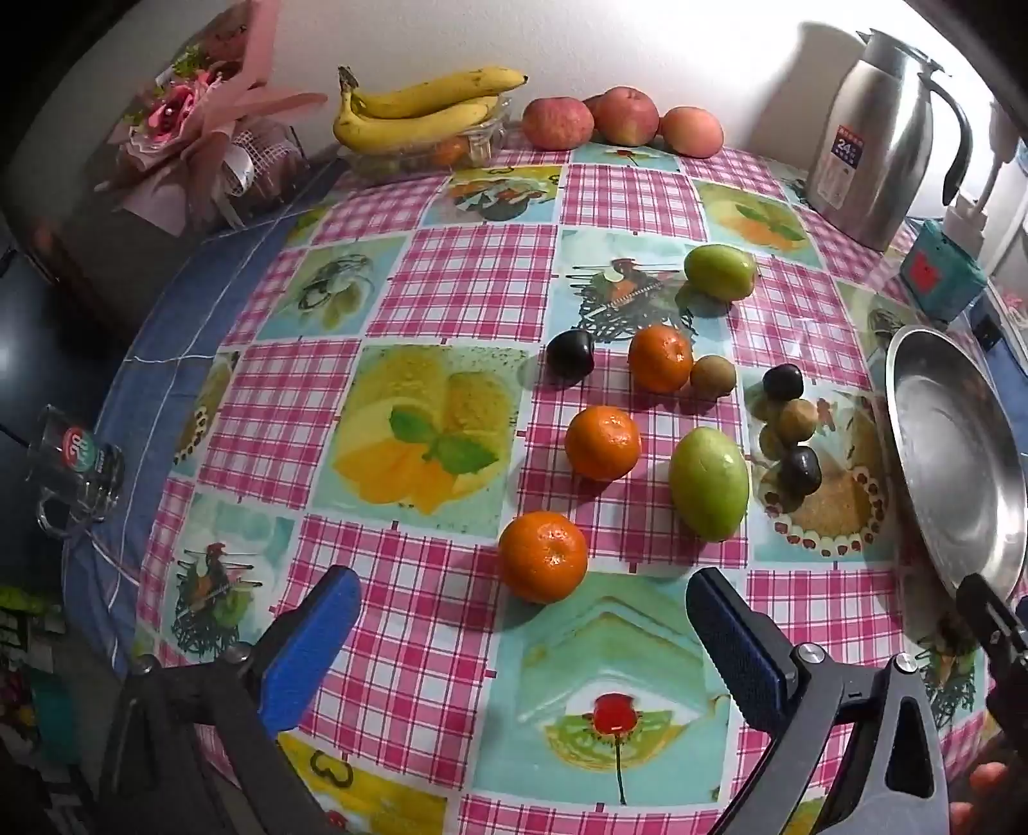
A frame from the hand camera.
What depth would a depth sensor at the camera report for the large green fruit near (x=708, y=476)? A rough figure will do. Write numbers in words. one hundred fifty-five millimetres
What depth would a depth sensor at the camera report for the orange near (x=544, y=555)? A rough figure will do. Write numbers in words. one hundred fifty-two millimetres
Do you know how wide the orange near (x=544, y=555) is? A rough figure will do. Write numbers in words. thirty-six millimetres
